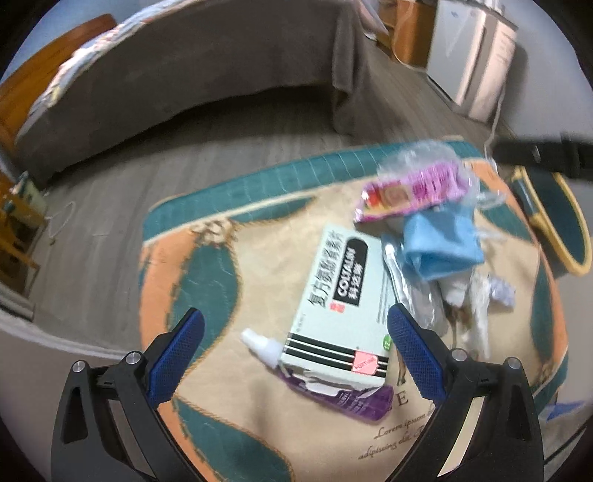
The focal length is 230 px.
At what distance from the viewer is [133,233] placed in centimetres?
53.0

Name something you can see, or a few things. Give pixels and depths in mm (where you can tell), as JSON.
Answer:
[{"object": "bin", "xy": [578, 230]}, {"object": "white cap", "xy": [264, 349], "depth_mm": 159}, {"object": "pale medicine box", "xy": [341, 297], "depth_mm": 160}]

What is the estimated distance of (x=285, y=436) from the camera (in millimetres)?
140

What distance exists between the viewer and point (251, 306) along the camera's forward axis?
196 mm

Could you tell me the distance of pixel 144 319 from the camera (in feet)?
0.615

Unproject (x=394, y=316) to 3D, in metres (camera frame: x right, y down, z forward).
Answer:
(0.049, 0.035, 0.102)

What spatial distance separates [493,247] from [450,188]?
13.5 centimetres

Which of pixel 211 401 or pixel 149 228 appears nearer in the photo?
pixel 211 401

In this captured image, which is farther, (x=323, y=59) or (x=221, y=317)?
(x=323, y=59)

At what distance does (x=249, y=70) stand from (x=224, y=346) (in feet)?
2.175

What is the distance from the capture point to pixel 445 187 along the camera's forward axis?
15.2 cm

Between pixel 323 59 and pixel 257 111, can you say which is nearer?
pixel 323 59

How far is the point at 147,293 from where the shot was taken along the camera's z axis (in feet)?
0.651

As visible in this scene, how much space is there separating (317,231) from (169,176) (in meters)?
0.606

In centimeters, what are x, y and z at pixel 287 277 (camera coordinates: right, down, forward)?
(-0.9, 3.0, 20.6)

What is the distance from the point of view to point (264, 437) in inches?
5.50

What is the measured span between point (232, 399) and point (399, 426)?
147 millimetres

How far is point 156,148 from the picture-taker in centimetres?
69.1
